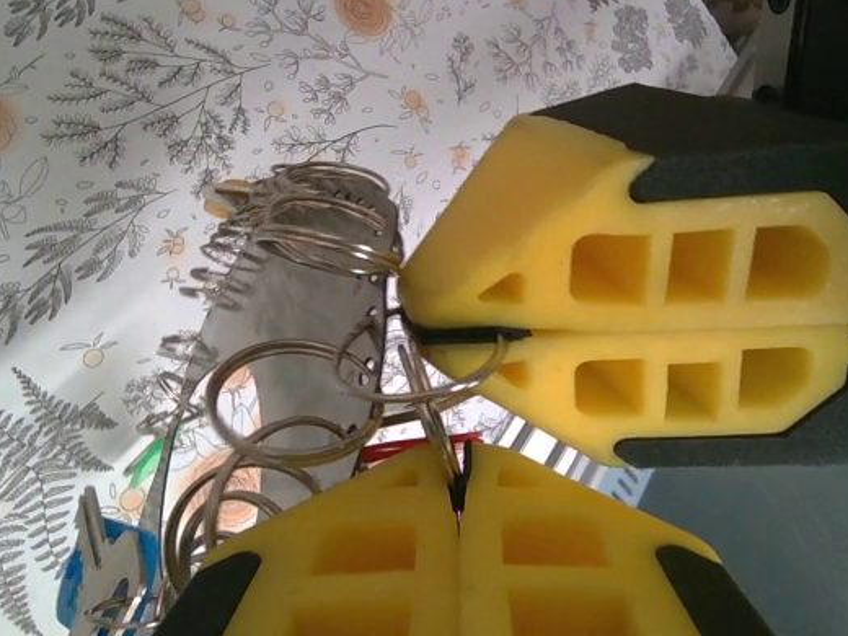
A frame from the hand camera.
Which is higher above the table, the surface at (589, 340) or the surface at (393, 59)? It's the surface at (589, 340).
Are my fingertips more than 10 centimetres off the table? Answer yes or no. yes
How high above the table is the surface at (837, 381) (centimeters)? It's 28.7 centimetres up.
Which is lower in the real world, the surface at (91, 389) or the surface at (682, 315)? It's the surface at (91, 389).
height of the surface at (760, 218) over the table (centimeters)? Its height is 29.1 centimetres.
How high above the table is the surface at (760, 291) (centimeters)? It's 28.5 centimetres up.
